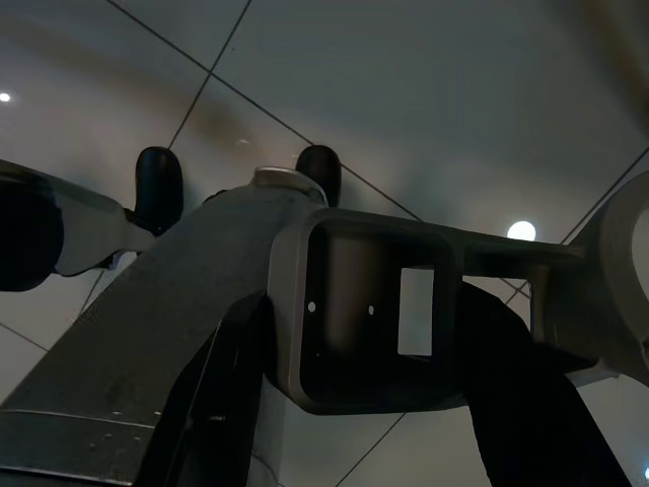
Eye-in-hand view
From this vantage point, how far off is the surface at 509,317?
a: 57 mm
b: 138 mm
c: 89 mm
c
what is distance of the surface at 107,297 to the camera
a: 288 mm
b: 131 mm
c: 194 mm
b
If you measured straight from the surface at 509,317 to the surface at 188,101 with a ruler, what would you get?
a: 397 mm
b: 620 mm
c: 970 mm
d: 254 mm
b
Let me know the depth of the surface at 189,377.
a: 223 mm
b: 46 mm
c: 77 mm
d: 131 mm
c
